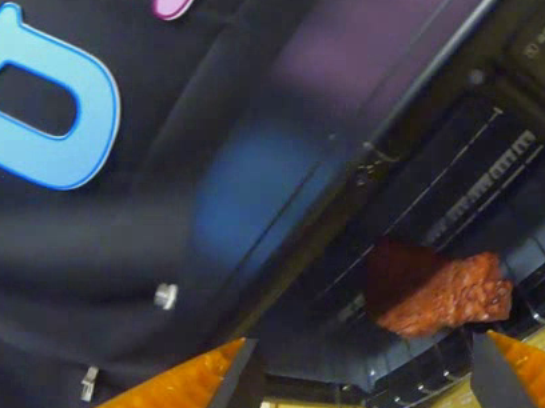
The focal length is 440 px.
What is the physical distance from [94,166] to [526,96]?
0.765 m

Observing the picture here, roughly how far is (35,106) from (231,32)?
0.388 meters

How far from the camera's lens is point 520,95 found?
124 millimetres

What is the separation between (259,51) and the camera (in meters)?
0.640

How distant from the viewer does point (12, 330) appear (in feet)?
3.301

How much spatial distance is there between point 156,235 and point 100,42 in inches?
16.97

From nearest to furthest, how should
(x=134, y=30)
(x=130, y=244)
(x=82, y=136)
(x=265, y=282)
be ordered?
(x=265, y=282)
(x=134, y=30)
(x=82, y=136)
(x=130, y=244)

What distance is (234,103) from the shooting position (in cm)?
69.5

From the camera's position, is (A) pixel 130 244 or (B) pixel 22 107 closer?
(B) pixel 22 107

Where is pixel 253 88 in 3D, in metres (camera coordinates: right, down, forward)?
(-0.036, -0.210, 0.680)

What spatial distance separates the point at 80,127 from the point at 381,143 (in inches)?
27.77

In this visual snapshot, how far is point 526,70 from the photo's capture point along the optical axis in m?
0.117

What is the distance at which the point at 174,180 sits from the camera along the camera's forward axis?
0.785 metres

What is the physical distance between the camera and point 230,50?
2.099 feet

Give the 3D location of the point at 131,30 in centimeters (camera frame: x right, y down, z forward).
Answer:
(-23.5, -30.3, 61.7)

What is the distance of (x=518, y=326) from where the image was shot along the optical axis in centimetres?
22.2

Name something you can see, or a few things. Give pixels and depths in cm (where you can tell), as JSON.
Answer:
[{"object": "food", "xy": [434, 292]}, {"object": "toaster oven", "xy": [425, 70], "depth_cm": 12.4}]

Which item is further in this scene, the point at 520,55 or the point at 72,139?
the point at 72,139
